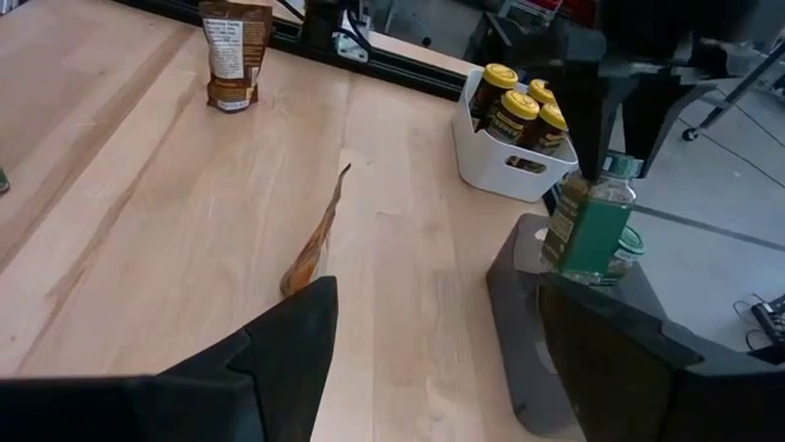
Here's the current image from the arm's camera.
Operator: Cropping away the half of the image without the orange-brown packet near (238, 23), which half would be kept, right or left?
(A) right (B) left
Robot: B
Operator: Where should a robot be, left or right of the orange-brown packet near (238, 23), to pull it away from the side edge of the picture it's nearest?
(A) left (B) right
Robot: B
